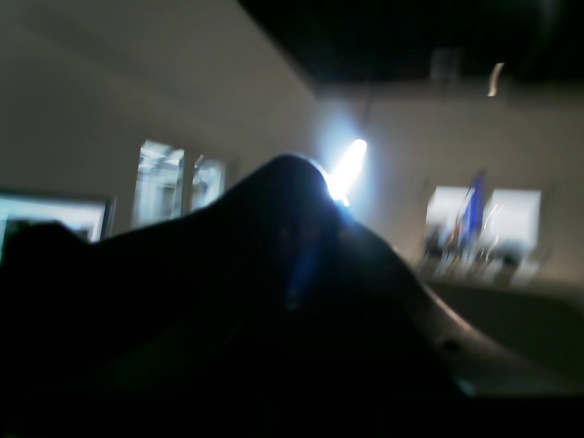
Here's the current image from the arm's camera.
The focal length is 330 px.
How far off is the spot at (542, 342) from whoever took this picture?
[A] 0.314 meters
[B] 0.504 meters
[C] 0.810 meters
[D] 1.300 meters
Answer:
B
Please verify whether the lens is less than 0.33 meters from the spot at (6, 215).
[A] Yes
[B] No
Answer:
B
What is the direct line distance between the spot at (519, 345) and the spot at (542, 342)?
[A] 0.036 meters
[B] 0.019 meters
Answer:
A
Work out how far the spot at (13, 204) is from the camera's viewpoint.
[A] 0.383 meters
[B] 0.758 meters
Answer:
B
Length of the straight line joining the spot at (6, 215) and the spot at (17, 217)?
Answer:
0.019 meters
